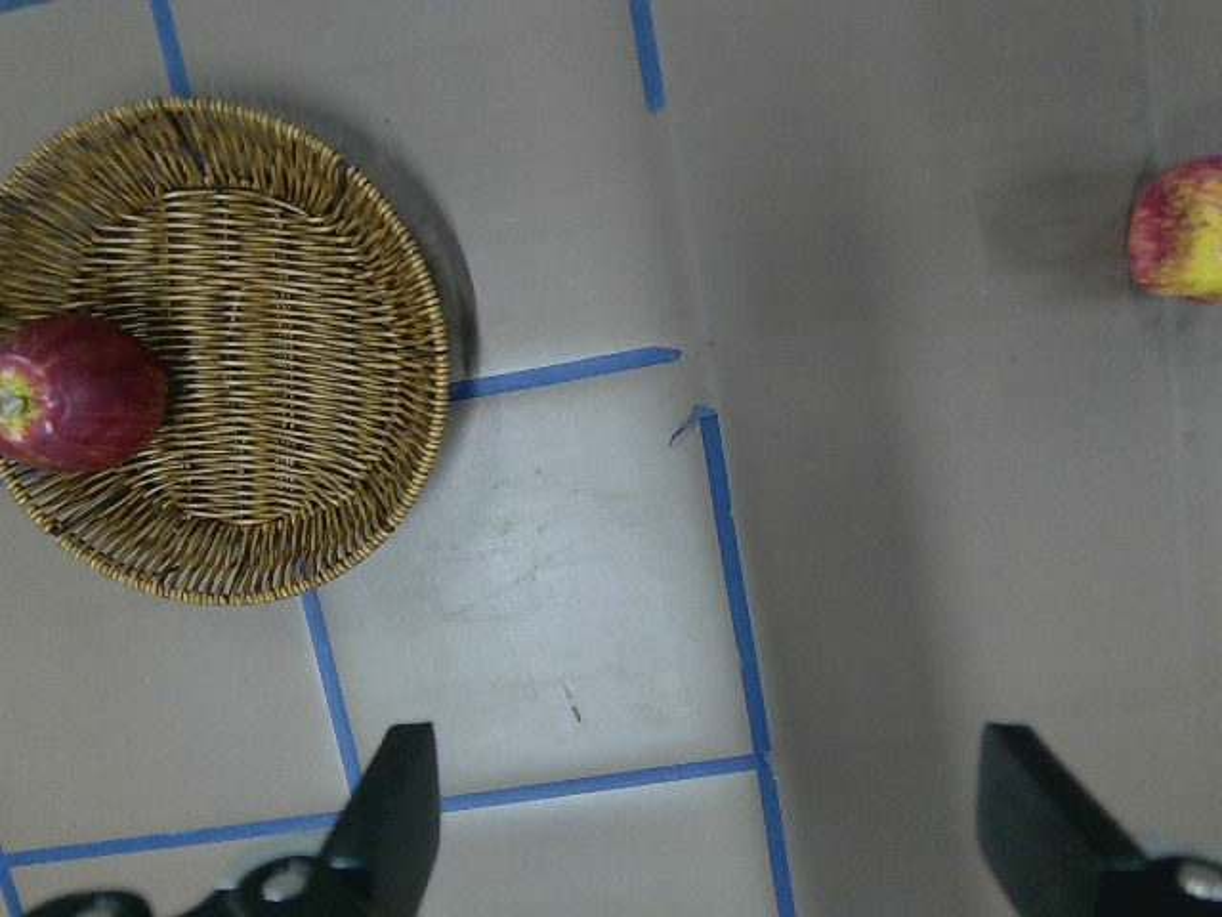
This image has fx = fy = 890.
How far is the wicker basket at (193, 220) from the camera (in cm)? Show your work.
True span ≈ 24.3 cm
Opposite edges: (224, 104), (224, 602)
Span in the image = 602 − 104 = 498 px
Distance = focal length × true span / span in the image = 890 × 24.3 / 498 = 43.4 cm
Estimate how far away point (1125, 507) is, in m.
0.465
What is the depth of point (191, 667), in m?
0.504
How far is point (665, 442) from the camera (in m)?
0.469
